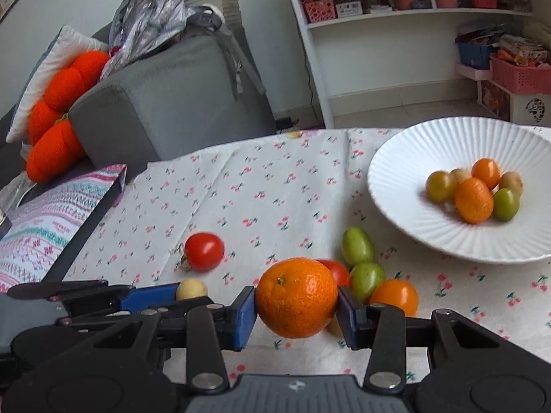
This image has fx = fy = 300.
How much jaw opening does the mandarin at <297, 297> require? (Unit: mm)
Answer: 36 mm
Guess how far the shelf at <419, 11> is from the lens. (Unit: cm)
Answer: 81.0 cm
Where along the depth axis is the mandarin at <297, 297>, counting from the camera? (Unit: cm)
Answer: 12.1 cm
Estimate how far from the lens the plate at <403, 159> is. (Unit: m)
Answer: 0.279 m
